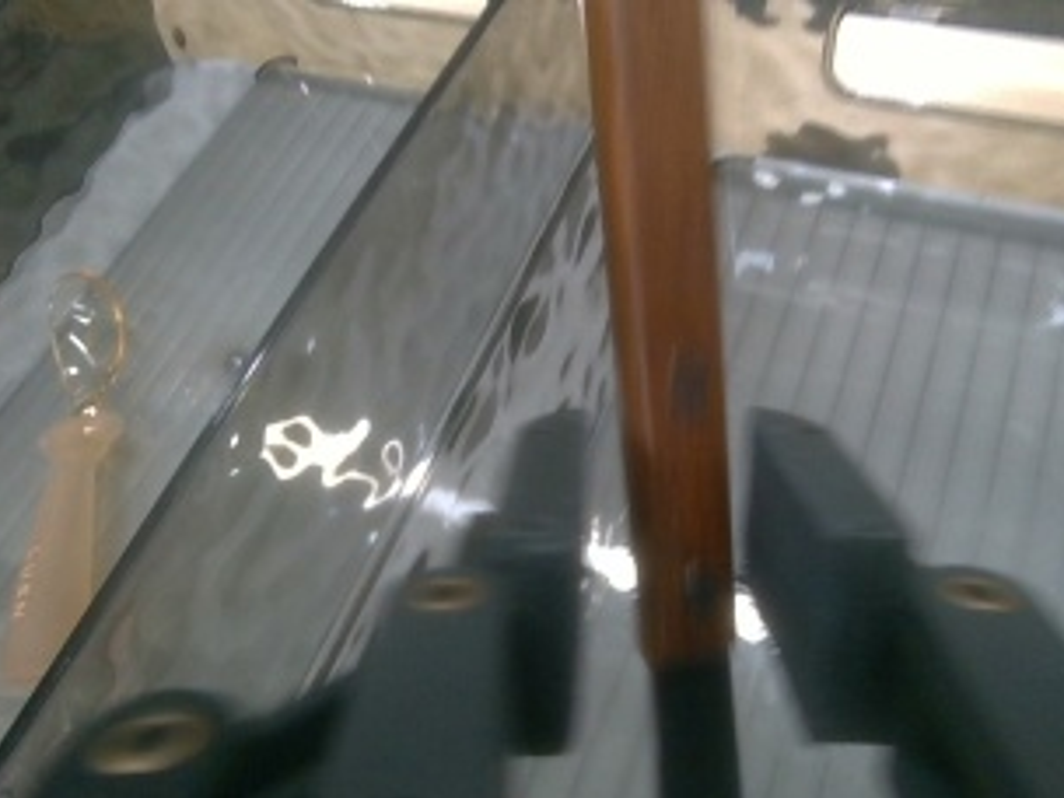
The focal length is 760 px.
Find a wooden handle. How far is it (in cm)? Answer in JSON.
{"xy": [54, 579], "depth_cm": 20.8}
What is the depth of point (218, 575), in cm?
15.2
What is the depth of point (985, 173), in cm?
21.8
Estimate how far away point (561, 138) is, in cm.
23.5
